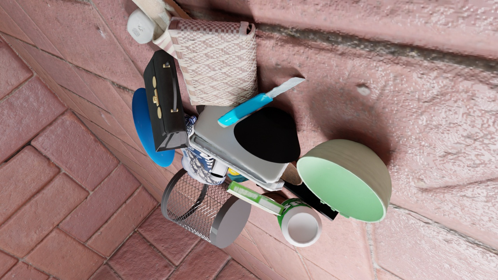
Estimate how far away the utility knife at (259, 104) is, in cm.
59.5
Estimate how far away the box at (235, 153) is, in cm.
72.5
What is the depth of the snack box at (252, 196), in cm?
87.1
